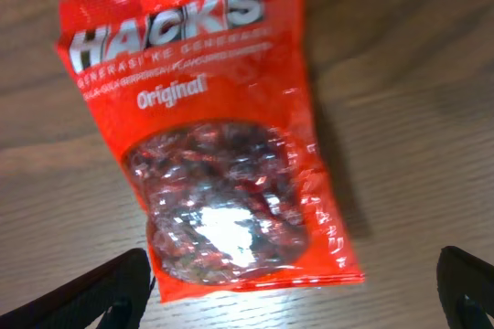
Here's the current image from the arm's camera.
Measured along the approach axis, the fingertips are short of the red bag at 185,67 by 51 millimeters.
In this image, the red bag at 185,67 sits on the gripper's left.
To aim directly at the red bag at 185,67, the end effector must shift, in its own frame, up.
